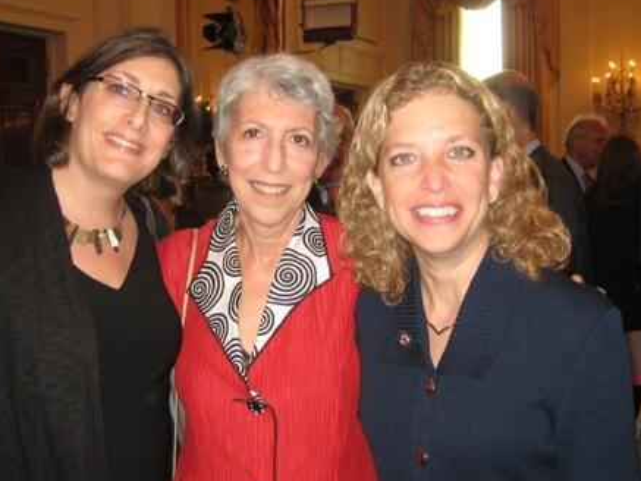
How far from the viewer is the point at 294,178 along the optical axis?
1.72m

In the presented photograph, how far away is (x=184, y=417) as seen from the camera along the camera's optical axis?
6.00 feet

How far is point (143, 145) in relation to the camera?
1.62 meters

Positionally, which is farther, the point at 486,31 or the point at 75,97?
the point at 486,31

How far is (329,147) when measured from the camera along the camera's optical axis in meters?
1.87

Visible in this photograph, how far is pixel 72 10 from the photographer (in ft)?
19.3

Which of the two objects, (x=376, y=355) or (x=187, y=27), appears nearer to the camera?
(x=376, y=355)

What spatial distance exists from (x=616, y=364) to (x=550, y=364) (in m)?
0.13

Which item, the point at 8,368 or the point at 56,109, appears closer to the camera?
the point at 8,368

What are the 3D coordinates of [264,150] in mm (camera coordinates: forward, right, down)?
(1718, -141, -229)

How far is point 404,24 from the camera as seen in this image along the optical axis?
36.3ft

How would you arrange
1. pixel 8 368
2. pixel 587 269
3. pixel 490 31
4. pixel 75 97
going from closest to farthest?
pixel 8 368 < pixel 75 97 < pixel 587 269 < pixel 490 31

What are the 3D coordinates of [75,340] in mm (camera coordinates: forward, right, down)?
(1432, -517, 211)

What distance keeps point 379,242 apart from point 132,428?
74cm

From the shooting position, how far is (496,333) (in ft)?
4.65

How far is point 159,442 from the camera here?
171 centimetres

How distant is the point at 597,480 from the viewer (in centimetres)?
136

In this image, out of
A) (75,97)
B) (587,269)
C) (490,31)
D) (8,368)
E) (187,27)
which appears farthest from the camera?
(490,31)

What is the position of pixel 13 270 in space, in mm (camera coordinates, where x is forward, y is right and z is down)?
(1425, -649, 63)

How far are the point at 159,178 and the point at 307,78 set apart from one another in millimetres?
564

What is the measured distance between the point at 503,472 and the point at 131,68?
1228 millimetres

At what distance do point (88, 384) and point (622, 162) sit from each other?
3.54 m

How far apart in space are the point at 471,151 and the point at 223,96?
712mm
